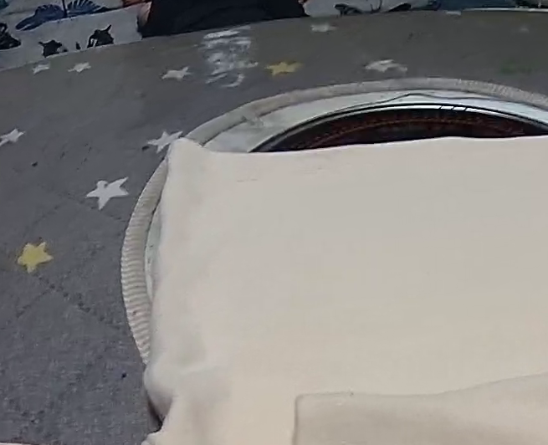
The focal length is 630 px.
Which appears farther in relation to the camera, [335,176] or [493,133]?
[493,133]

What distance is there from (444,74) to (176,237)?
10.12 inches

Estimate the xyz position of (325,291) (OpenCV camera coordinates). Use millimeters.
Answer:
(20, 27, 245)

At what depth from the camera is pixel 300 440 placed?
0.568ft

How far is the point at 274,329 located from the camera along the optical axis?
0.750 ft

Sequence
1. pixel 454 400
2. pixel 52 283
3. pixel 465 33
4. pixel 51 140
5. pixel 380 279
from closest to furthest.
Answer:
pixel 454 400, pixel 380 279, pixel 52 283, pixel 51 140, pixel 465 33

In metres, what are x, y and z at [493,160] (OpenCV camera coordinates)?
(0.117, -0.036, 0.321)

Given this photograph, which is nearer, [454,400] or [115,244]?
[454,400]

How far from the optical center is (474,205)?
0.287m

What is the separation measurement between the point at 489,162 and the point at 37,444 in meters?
0.258

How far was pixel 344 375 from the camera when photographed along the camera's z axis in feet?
0.678

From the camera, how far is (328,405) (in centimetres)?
17.7

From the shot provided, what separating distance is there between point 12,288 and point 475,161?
24.5cm

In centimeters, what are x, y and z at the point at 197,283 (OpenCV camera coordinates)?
(-3.1, 2.4, 25.3)

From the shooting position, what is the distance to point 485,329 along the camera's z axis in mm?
218

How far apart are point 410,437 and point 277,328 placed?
0.245 ft

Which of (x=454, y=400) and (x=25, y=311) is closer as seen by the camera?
(x=454, y=400)

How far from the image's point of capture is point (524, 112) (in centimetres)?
38.3

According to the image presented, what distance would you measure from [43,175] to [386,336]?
0.246 m

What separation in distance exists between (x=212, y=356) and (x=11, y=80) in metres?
0.429

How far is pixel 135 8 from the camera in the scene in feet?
5.225

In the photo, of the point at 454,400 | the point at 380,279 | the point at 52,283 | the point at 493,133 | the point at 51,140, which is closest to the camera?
the point at 454,400

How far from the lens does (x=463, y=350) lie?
0.211 meters
